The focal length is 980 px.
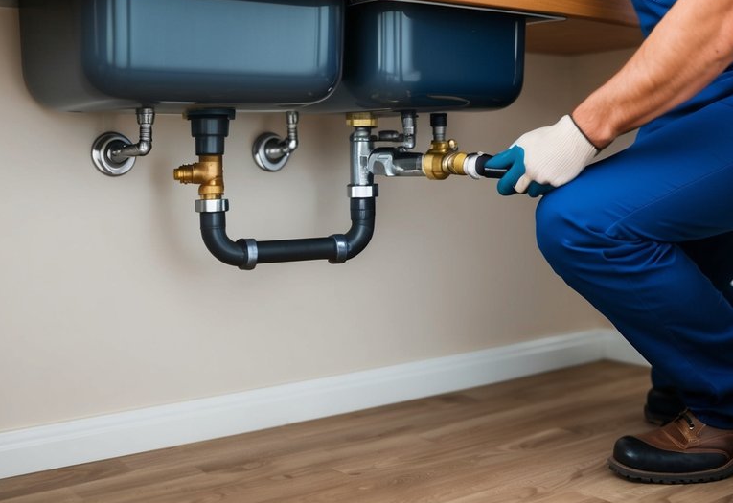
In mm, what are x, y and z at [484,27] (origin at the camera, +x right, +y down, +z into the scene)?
(193, -367, 1590)

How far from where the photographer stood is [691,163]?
1.42 metres

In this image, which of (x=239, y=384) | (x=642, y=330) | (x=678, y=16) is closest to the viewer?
(x=678, y=16)

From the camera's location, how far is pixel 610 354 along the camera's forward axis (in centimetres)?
244

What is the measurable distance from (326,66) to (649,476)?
0.80 metres

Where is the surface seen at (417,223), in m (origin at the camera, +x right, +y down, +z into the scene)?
(0.11, -0.06, 2.09)

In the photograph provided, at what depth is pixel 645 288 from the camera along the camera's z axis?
1.45 metres

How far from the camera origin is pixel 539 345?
91.1 inches

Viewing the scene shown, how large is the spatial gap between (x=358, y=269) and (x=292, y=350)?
0.22m

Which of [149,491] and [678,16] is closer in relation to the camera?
[678,16]

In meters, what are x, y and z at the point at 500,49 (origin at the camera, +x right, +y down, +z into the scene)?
(0.22, -0.34, 1.62)

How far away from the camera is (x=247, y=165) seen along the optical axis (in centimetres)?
183

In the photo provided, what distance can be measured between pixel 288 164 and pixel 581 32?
0.61 m

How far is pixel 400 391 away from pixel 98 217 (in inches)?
29.3

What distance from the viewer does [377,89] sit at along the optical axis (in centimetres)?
154

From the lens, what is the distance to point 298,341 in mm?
1927

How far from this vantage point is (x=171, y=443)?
1758mm

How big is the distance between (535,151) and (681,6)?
0.95ft

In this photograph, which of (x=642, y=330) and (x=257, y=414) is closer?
(x=642, y=330)

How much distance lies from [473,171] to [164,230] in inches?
22.2

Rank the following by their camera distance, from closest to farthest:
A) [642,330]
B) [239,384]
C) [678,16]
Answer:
[678,16] < [642,330] < [239,384]

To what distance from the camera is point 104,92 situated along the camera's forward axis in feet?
4.23

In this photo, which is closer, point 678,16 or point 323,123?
point 678,16
